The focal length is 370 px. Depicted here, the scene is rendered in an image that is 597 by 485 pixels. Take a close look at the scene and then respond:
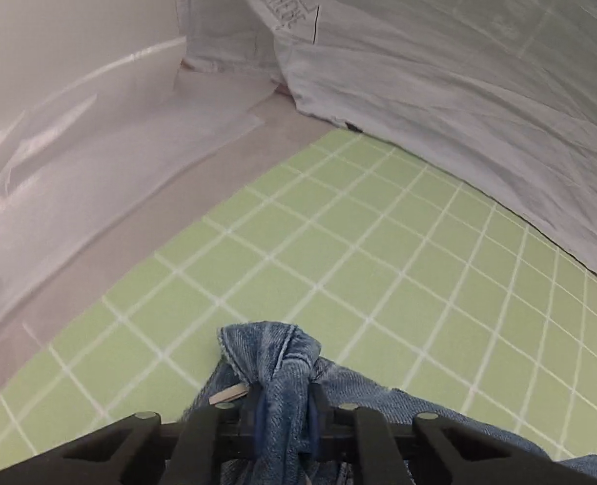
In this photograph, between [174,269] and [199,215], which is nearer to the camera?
[174,269]

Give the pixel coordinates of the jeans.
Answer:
(282,354)

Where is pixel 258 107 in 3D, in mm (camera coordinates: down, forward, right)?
(-153, 394, -42)

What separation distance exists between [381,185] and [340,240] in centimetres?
8.3

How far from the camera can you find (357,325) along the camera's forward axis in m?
0.208

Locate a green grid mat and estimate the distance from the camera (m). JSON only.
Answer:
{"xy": [336, 261], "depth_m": 0.241}

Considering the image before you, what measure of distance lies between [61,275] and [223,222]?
121 mm

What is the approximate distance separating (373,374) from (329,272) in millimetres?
73

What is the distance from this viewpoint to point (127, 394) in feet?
0.542

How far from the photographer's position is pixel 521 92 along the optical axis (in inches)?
11.38

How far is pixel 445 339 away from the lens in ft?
0.678

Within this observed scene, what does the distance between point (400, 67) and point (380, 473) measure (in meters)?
0.378

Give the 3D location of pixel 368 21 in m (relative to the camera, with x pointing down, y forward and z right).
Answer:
(-0.240, 0.339, 0.075)

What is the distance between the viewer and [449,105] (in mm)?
334

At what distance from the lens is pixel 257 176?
0.984ft

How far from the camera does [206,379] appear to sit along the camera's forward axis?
0.579 feet

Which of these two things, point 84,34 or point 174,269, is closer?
point 174,269

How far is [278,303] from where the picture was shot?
21.4 cm

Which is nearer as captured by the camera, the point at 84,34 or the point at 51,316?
the point at 51,316
